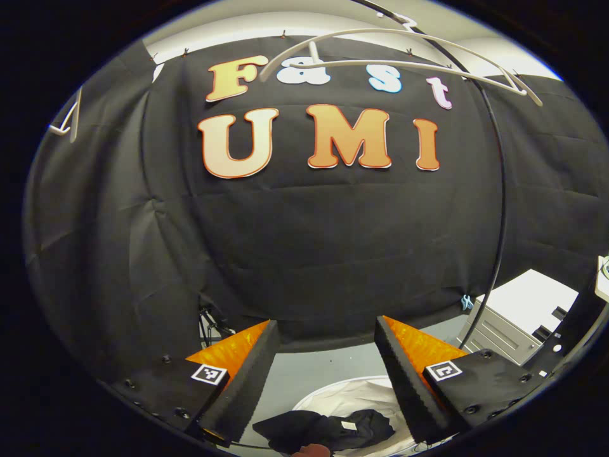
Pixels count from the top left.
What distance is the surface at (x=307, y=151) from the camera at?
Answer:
The surface at (x=307, y=151) sits about 696 mm away.
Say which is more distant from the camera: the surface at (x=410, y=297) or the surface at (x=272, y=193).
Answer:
I think the surface at (x=410, y=297).
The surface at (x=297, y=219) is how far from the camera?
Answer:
That's 785 mm.
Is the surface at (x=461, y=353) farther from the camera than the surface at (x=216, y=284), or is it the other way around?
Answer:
Farther: the surface at (x=216, y=284)
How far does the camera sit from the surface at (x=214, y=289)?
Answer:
880 mm from the camera.
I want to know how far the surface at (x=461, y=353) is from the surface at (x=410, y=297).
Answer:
That's roughly 1100 mm.
